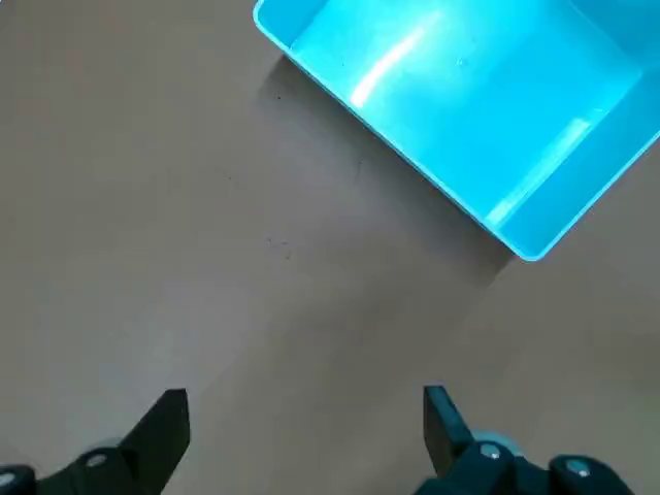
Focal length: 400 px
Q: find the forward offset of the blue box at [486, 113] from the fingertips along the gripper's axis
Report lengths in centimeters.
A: 28.8
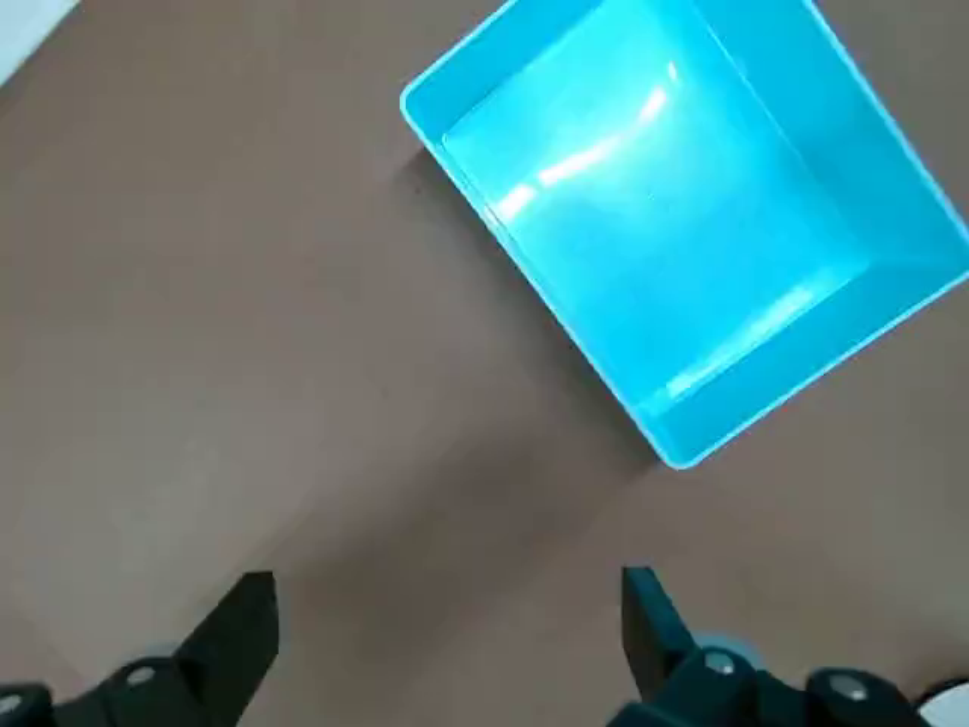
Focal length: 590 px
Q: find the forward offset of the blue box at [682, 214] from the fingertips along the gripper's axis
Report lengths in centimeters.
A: 34.3
